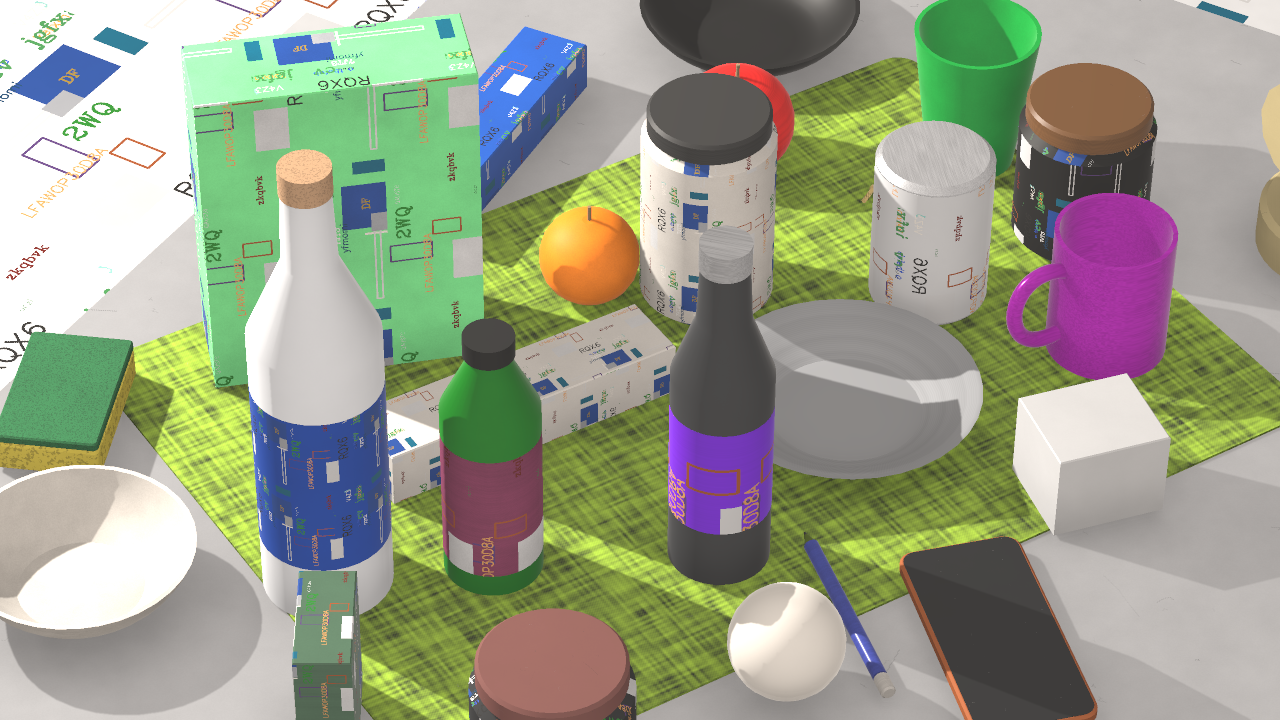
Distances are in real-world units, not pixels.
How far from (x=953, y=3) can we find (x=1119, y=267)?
271 millimetres

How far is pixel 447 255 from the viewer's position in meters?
2.523

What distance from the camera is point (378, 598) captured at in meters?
2.409

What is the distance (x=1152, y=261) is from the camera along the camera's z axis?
2.512 m

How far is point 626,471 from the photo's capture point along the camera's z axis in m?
2.498

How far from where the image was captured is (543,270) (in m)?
2.597

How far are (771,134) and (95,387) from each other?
43.6 centimetres

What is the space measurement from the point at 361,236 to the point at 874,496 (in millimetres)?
343

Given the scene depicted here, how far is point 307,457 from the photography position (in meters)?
2.317

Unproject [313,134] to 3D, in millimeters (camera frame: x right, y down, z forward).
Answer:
(-191, -132, 2443)

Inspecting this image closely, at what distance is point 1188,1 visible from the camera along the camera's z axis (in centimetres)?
416.5

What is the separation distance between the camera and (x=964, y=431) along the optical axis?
2494mm

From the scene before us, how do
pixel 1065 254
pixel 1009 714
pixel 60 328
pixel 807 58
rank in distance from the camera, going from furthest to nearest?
1. pixel 60 328
2. pixel 807 58
3. pixel 1065 254
4. pixel 1009 714

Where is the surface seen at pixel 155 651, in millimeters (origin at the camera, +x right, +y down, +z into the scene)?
(-276, 166, 2383)

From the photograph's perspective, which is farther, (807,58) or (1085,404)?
(807,58)

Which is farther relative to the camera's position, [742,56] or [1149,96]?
[742,56]

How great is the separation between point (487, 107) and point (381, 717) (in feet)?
1.705
